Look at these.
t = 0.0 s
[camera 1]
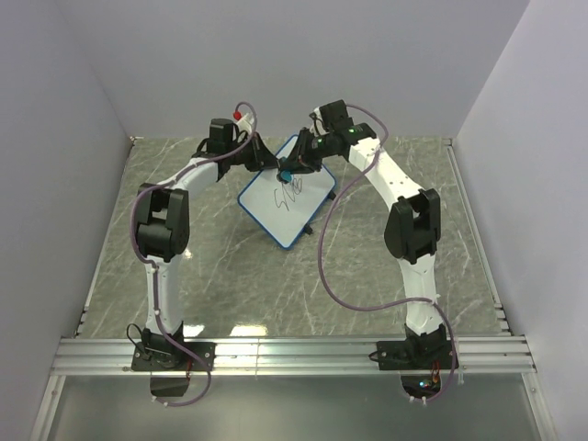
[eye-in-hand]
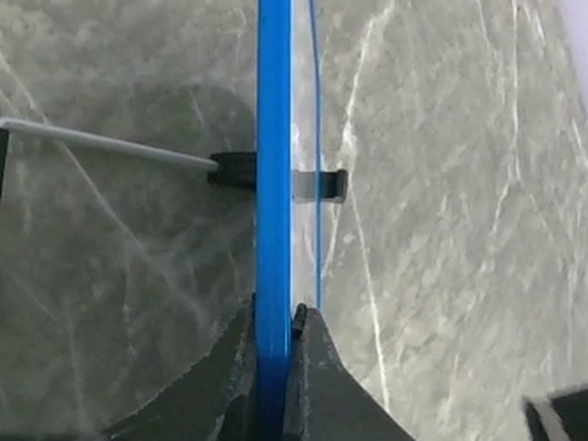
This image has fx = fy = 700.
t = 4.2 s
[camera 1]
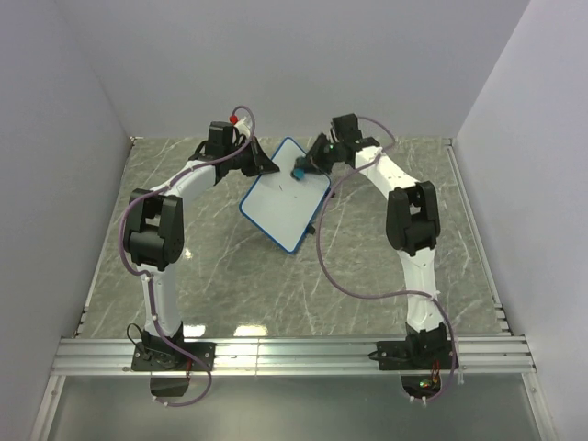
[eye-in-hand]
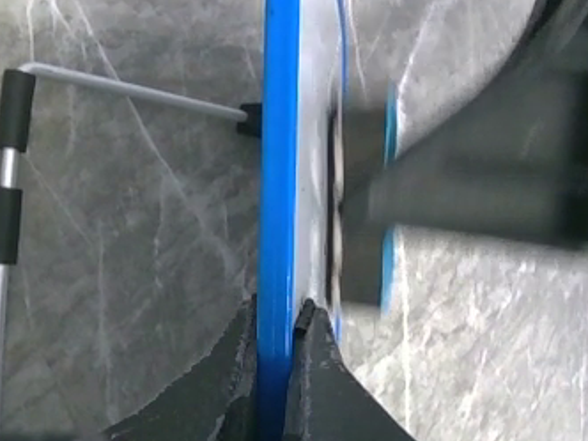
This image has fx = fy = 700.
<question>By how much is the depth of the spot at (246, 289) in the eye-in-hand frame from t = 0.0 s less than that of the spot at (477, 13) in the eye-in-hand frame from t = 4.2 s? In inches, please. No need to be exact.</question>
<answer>5</answer>
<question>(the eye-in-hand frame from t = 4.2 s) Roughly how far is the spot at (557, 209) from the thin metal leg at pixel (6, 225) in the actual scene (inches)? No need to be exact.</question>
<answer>7</answer>
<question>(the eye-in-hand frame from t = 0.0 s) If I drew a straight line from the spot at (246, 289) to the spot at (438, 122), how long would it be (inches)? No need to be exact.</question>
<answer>8</answer>
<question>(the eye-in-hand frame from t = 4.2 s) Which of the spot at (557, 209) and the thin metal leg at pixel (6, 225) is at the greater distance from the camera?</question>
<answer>thin metal leg at pixel (6, 225)</answer>
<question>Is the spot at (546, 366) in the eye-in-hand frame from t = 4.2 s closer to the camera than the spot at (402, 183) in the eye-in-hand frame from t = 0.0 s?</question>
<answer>No</answer>
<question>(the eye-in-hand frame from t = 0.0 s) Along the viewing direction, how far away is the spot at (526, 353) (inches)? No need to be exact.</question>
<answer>21</answer>
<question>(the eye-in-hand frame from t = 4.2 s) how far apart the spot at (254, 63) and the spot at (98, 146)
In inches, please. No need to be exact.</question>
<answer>3</answer>
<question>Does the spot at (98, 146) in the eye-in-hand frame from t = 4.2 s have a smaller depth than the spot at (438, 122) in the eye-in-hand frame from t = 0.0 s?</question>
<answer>Yes</answer>
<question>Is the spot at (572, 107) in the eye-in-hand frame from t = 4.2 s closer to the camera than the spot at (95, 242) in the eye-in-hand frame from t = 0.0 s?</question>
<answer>Yes</answer>
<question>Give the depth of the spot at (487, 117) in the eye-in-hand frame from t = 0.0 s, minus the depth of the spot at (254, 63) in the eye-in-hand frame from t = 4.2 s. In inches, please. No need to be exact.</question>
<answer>8</answer>
